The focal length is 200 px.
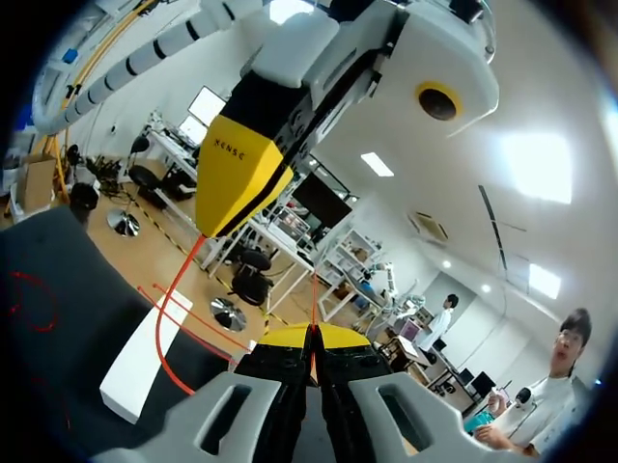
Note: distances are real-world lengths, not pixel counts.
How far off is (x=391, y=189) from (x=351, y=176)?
154.8cm

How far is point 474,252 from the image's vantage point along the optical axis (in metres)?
2.84

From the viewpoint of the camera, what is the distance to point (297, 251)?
6.894 ft

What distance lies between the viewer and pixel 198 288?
1581 millimetres

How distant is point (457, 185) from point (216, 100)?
2983 mm

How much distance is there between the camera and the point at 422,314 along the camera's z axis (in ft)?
16.58

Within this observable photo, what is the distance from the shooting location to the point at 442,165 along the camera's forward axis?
198.2 centimetres

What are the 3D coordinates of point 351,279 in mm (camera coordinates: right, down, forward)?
(594, 707, 3219)

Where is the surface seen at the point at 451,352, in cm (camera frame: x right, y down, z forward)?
(339.1, 289.5, 356.6)

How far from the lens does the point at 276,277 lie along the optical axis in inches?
127.66

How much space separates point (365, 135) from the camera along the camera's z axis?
2.88 metres

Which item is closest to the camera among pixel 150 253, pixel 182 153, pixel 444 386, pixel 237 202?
pixel 237 202

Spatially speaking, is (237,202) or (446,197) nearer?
(237,202)

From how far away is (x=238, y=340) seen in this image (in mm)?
1436

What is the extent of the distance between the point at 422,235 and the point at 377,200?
148.6cm

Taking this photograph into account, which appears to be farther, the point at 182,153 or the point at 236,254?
the point at 236,254

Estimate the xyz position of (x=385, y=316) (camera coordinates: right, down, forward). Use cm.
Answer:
(102.7, 116.9, 264.2)

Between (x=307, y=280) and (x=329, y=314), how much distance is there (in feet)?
4.36

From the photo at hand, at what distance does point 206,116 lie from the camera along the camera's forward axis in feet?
5.74

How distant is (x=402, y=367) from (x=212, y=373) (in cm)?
309.5

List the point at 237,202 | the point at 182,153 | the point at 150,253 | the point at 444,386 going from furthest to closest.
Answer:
the point at 444,386
the point at 182,153
the point at 150,253
the point at 237,202

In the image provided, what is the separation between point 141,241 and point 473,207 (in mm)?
3721
